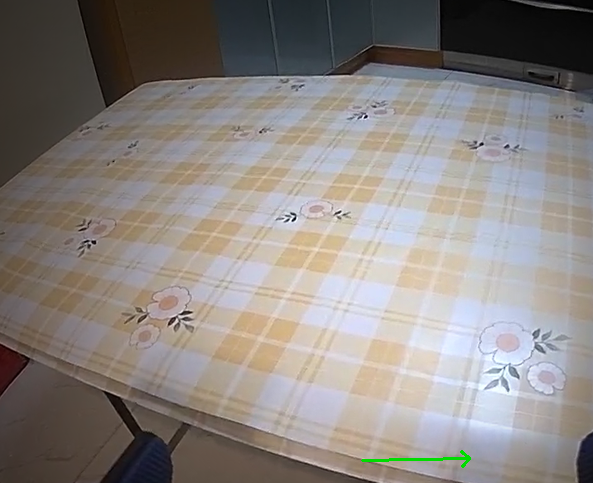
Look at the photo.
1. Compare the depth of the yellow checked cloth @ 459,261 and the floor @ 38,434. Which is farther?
floor
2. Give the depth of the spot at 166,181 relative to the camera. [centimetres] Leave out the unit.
58.9
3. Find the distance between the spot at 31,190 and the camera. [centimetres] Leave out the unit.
66.1
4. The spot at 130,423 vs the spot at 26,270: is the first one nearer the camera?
No
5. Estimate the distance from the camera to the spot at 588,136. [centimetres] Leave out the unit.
54.1
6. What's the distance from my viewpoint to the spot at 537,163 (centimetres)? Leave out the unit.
50.3
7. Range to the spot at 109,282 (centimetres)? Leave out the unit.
45.4
